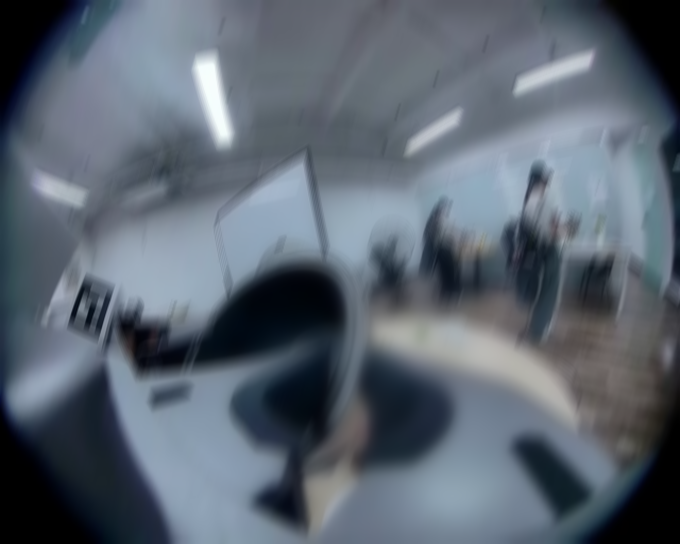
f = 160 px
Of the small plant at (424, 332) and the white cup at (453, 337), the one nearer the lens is the white cup.
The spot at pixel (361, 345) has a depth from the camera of 0.100 m.
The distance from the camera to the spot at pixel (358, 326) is 0.107 m.
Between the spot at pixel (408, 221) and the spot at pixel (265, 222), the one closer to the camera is the spot at pixel (265, 222).
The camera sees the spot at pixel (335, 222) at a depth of 3.329 m.
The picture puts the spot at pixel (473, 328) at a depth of 0.558 m.
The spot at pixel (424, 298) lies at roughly 2.627 m from the camera.
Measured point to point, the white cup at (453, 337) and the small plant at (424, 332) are 0.112 m apart.
